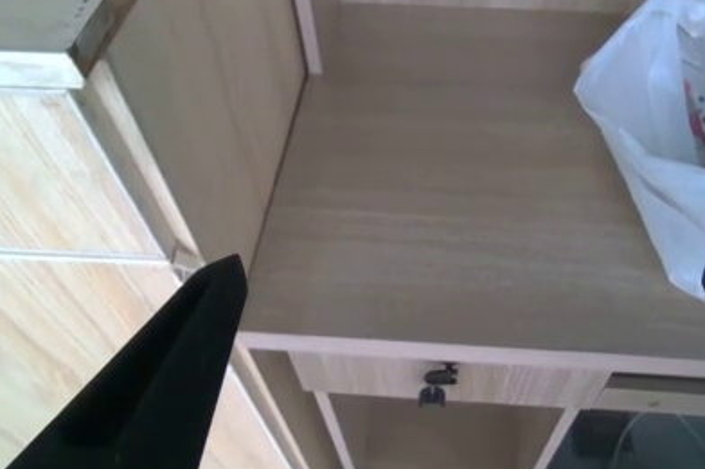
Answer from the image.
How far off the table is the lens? 406 mm.
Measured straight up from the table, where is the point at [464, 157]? 0 mm.
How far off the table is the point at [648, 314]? 0 mm.
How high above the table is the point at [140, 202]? 158 mm.
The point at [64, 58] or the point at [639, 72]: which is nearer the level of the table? The point at [639, 72].
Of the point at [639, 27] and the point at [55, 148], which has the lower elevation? The point at [639, 27].
